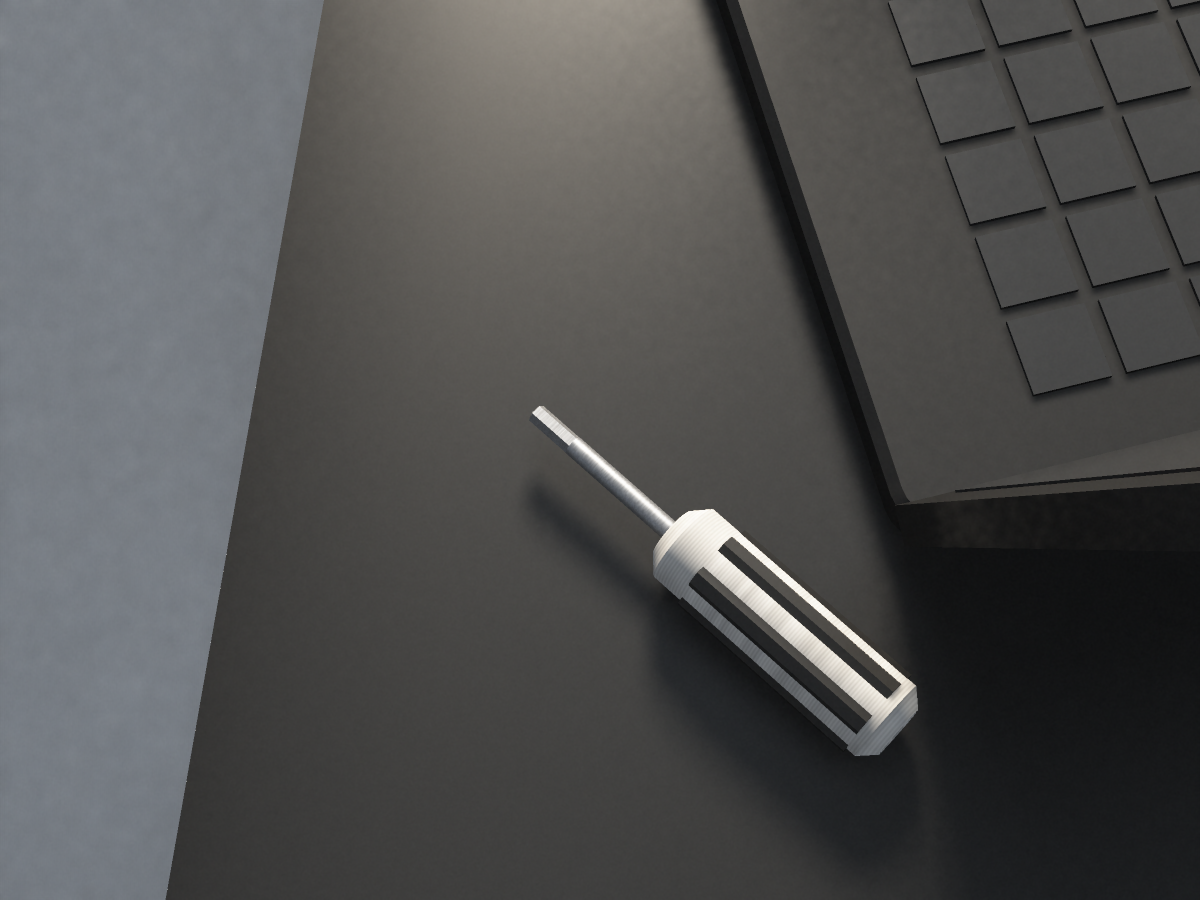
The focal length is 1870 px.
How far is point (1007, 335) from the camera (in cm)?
36.4
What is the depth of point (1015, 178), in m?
0.375
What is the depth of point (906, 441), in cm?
35.6
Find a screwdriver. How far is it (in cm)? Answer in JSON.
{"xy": [765, 614], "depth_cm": 33.8}
